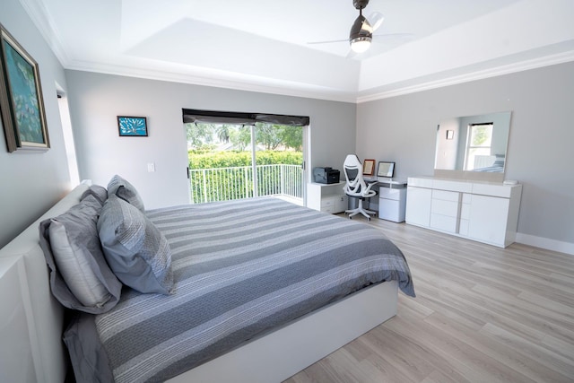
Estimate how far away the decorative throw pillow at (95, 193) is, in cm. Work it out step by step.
Opposite edges: (82, 193), (107, 198)
Actual size ≈ 19.6 cm
Apparent size = √((107 - 82)² + (198 - 193)²) = 25 px
Focal length ≈ 250 px
Depth = focal length · actual size / apparent size = 250 · 19.6 / 25 = 196.0 cm
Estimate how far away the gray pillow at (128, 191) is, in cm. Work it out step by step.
Opposite edges: (106, 188), (144, 205)
Actual size ≈ 32.0 cm
Apparent size = √((144 - 106)² + (205 - 188)²) = 42 px
Depth = focal length · actual size / apparent size = 250 · 32.0 / 42 = 190.5 cm
